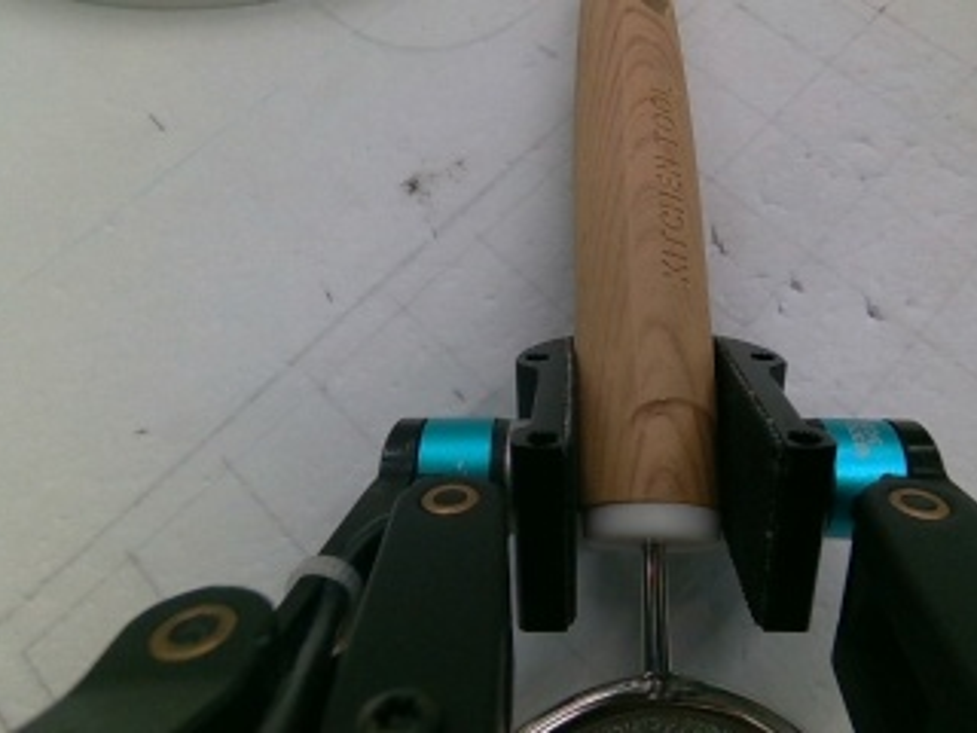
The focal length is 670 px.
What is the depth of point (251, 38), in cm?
14.4
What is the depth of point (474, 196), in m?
0.130
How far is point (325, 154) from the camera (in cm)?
13.3
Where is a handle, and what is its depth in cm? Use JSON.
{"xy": [645, 349], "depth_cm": 8.6}
